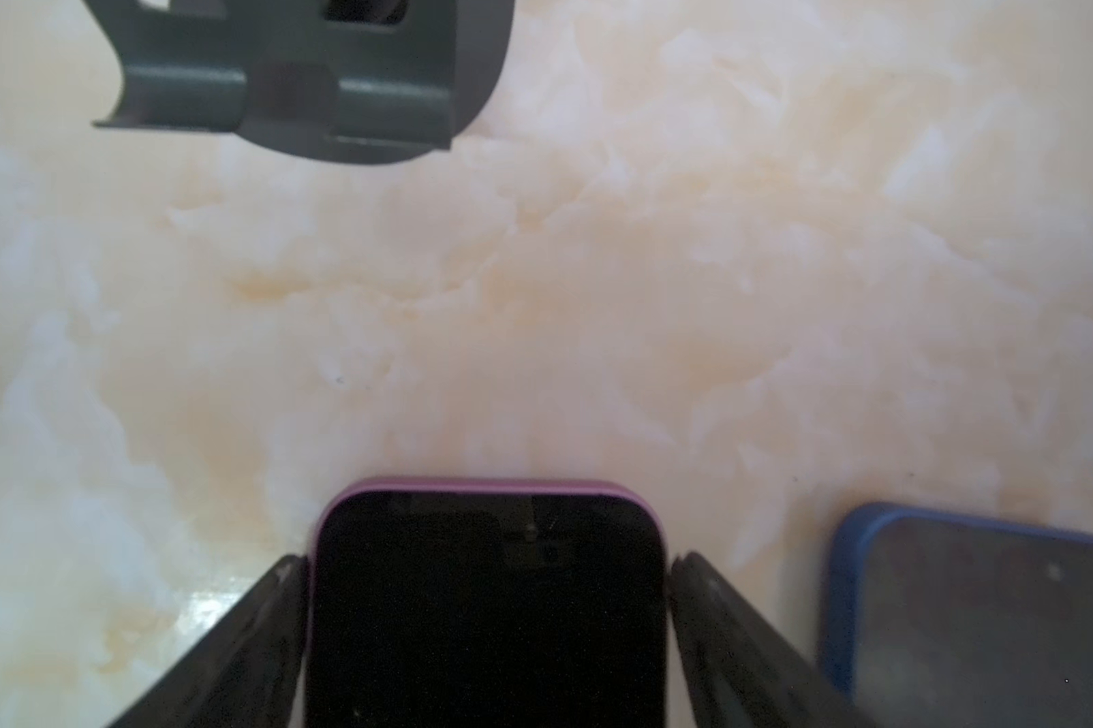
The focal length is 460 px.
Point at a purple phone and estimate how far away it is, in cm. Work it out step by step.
Location: (490, 590)
Edge pixels: (311, 603), (664, 603)
Size in pixels = 664 - 311 = 353 px
Actual size ≈ 7.2 cm
Depth = focal length × actual size / size in pixels = 460 × 7.2 / 353 = 9.4 cm
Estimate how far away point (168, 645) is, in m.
0.09
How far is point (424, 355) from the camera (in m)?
0.10
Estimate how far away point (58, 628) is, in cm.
9.4
